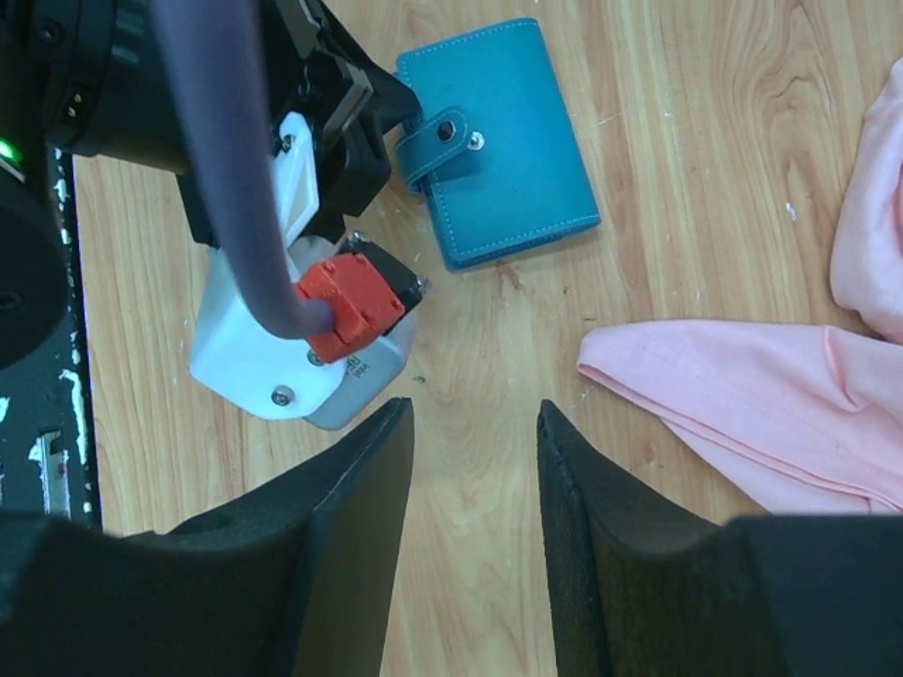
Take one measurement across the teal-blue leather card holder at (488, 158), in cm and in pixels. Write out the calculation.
Actual size ≈ 10.7 cm
Edge pixels: (450, 38), (519, 251)
Size in pixels = √((519 - 450)² + (251 - 38)²) = 224 px
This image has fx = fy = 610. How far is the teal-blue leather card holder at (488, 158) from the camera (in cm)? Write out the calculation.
Distance = focal length × actual size / size in pixels = 610 × 10.7 / 224 = 29.1 cm
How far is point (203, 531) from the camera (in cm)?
7.1
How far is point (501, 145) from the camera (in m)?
0.28
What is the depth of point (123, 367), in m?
0.29
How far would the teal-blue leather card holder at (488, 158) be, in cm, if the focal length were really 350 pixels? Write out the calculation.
Distance = focal length × actual size / size in pixels = 350 × 10.7 / 224 = 16.7 cm
